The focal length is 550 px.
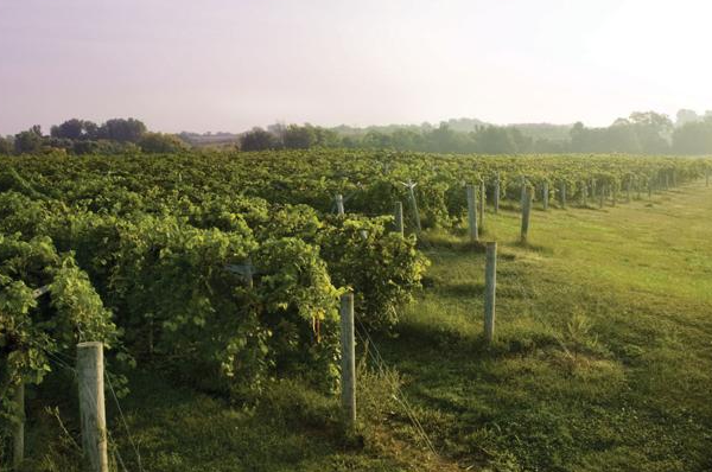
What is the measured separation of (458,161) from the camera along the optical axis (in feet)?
136

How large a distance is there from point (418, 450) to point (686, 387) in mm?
4082

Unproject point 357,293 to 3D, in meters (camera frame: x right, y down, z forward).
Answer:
(0.02, 0.90, 8.66)

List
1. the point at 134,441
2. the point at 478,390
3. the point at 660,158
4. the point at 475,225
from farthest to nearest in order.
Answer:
the point at 660,158 > the point at 475,225 > the point at 478,390 > the point at 134,441

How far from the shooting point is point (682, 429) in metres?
6.76

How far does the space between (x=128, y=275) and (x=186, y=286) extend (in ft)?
3.96

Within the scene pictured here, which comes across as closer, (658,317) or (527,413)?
(527,413)

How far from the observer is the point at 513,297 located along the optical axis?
38.2 feet

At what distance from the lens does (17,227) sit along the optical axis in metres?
9.79

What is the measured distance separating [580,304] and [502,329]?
248cm

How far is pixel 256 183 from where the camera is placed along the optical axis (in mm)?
19564

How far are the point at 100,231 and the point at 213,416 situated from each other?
3399 mm

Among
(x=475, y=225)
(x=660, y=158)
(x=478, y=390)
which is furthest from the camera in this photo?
(x=660, y=158)

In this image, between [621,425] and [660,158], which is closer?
[621,425]

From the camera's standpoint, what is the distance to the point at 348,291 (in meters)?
7.75

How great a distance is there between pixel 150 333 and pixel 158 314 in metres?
1.32

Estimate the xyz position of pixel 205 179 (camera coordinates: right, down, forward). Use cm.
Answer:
(-621, -233, 2259)

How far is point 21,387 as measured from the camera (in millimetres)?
5276

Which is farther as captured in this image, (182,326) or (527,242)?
(527,242)

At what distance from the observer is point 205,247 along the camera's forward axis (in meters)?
6.84

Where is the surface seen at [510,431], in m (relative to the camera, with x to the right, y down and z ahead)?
(1.88, 2.37, 6.76)

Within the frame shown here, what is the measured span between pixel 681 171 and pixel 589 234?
41012mm

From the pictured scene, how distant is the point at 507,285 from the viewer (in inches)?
490
